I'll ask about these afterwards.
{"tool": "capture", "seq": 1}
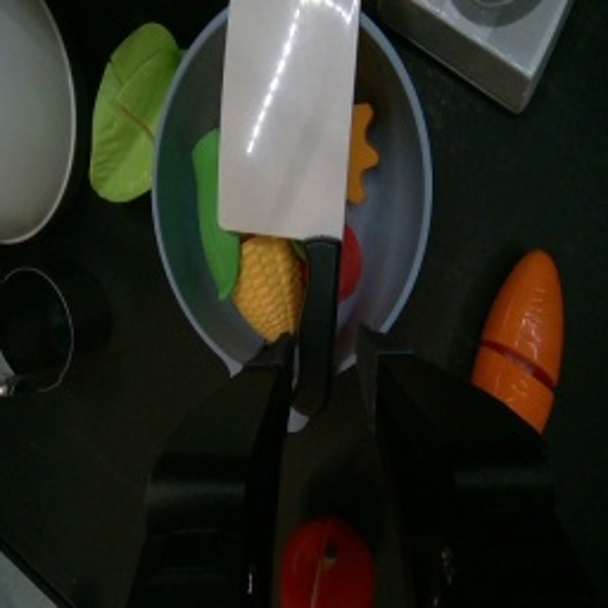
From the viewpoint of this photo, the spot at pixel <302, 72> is 132mm away.
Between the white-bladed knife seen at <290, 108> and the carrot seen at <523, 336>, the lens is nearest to the white-bladed knife.
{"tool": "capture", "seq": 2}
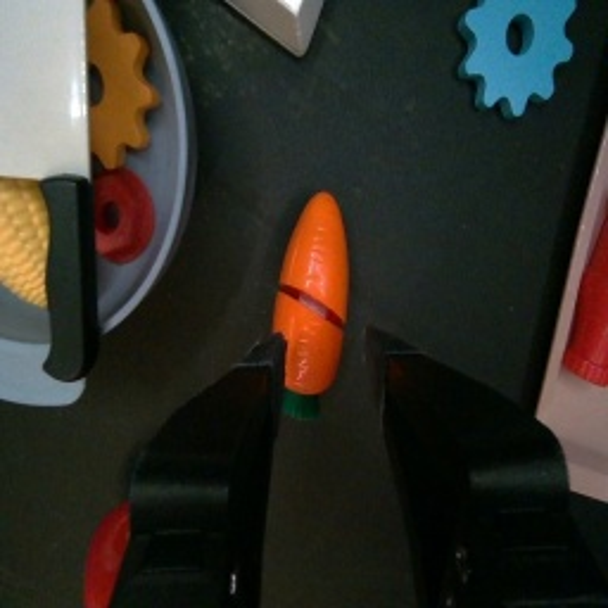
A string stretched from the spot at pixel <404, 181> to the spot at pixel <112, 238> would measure 136mm.
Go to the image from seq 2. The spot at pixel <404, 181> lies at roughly 184mm from the camera.
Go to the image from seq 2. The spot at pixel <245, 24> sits 168mm from the camera.
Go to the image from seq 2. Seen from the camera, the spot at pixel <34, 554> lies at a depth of 211mm.
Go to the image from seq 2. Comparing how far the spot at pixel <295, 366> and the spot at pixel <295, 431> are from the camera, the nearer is the spot at pixel <295, 366>.
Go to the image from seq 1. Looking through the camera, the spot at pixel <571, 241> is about 171mm away.
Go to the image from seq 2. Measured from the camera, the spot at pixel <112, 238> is 160mm away.
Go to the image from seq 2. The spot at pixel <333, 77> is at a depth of 174mm.
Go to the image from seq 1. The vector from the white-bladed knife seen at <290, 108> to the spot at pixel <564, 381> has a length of 160mm.
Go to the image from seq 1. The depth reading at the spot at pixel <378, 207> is 181mm.
